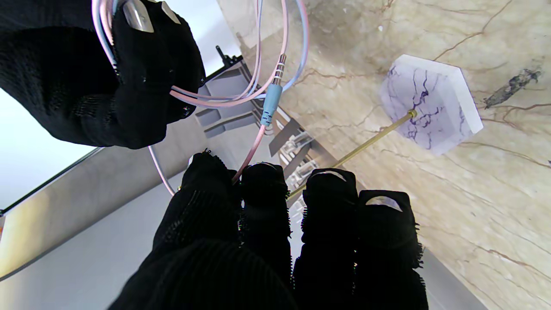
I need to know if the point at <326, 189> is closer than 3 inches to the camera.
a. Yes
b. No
b
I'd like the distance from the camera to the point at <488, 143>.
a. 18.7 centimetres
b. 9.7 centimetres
a
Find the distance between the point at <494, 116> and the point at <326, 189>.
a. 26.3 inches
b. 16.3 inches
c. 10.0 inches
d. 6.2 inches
d
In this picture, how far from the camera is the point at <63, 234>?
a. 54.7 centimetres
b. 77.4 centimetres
b
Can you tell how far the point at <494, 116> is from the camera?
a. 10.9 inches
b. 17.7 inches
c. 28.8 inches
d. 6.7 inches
d
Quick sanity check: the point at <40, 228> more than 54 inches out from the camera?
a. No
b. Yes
a
